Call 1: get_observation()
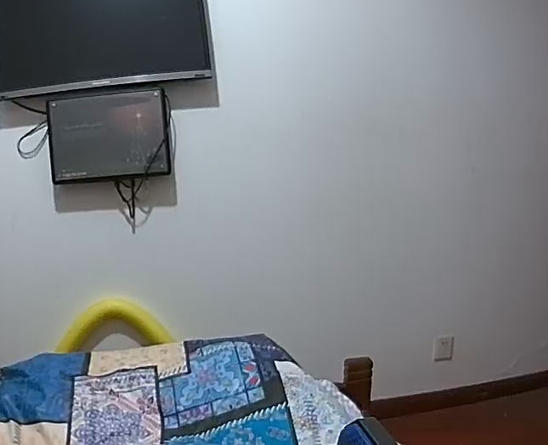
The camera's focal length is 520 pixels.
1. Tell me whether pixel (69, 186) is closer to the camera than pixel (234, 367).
Nope.
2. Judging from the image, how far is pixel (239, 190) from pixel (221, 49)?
The actual distance between pixel (239, 190) and pixel (221, 49) is close to 0.49 m.
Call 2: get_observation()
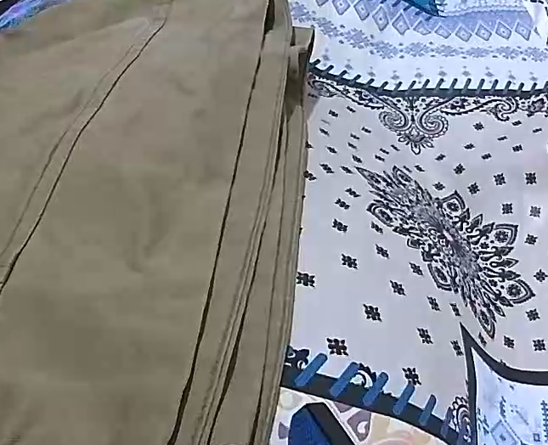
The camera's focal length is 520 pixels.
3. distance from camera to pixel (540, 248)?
The camera sees pixel (540, 248) at a depth of 0.25 m.
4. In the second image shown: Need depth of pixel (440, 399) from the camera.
The distance between the lens and pixel (440, 399) is 0.15 m.
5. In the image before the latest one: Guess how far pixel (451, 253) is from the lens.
Seen from the camera, pixel (451, 253) lies at a depth of 1.97 m.
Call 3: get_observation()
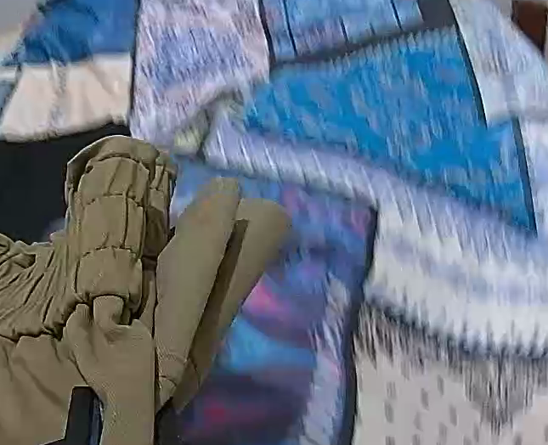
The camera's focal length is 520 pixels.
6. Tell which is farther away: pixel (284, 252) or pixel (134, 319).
Given pixel (284, 252) and pixel (134, 319), the farther one from the lens is pixel (284, 252).
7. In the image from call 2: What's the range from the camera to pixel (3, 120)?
Seen from the camera, pixel (3, 120) lies at a depth of 0.18 m.
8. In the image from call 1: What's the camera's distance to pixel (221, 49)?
Relative to the camera, pixel (221, 49) sits at a depth of 1.74 m.
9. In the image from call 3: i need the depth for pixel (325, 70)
The camera is separated from pixel (325, 70) by 0.58 m.
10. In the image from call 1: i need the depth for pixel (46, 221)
Along the camera's viewing axis, pixel (46, 221) is 1.67 m out.
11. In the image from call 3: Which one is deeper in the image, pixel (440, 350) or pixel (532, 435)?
Comparing how far pixel (532, 435) and pixel (440, 350) are from the camera, the farther is pixel (440, 350).
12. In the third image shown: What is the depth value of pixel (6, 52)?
From the lens, pixel (6, 52) is about 0.68 m away.
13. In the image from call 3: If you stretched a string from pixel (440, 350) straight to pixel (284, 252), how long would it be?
As the crow flies, pixel (440, 350) to pixel (284, 252) is 0.12 m.
